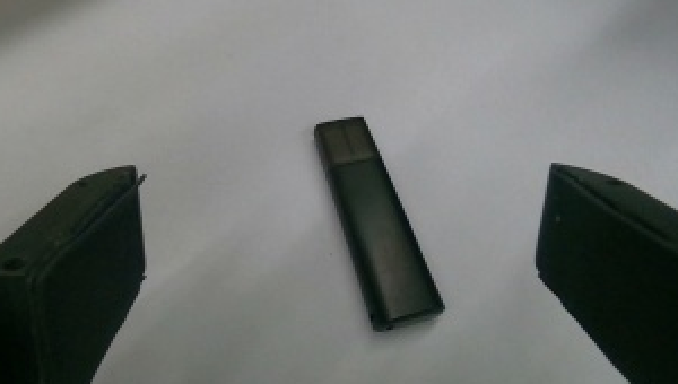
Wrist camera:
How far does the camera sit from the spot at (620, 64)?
~188 mm
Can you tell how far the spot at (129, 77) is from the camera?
~150 mm
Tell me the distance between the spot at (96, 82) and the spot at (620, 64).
~185 mm
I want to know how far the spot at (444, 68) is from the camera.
~173 mm
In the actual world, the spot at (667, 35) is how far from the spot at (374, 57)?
~119 mm
